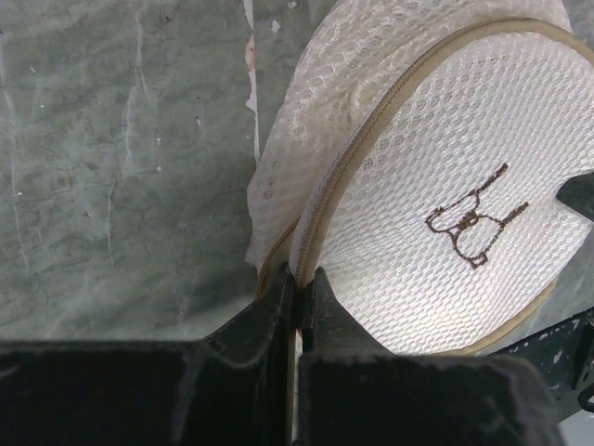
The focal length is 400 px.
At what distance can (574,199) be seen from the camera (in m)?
0.174

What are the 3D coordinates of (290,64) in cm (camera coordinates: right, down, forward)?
(-0.2, -5.4, 13.6)

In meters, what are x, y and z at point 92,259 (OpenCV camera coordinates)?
(-0.066, 0.012, 0.133)

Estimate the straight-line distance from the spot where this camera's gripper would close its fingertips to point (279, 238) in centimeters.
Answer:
1.7

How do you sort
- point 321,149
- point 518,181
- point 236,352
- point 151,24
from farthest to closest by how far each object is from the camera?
1. point 518,181
2. point 321,149
3. point 151,24
4. point 236,352

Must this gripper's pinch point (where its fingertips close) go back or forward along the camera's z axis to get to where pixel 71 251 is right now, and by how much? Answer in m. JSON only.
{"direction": "back", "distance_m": 0.020}

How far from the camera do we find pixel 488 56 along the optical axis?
12.2cm

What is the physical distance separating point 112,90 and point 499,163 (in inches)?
5.39

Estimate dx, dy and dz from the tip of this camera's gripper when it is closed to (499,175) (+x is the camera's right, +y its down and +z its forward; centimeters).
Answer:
(7.8, -3.8, 0.6)

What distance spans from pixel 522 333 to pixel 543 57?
0.209 m

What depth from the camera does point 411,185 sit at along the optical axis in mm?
138

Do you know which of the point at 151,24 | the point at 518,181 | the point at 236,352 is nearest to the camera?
the point at 236,352

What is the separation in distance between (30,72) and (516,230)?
0.189 meters

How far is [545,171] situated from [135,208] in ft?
0.531

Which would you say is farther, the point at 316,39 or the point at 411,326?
the point at 411,326

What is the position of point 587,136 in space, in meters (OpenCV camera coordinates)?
(0.120, -0.036, 0.157)

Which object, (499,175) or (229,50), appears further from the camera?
(499,175)

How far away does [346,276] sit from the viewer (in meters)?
0.150

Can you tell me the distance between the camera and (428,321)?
17.9 cm

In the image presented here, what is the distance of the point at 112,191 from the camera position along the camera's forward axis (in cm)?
12.8

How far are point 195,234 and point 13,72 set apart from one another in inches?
2.67

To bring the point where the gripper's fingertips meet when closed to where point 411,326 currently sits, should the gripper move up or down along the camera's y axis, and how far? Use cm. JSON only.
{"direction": "down", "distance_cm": 2.8}

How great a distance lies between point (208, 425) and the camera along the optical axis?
3.8 centimetres

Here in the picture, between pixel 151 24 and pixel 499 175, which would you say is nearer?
pixel 151 24

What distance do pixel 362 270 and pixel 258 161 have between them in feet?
0.185

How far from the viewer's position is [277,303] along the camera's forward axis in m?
0.103

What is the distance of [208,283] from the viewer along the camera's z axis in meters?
0.153
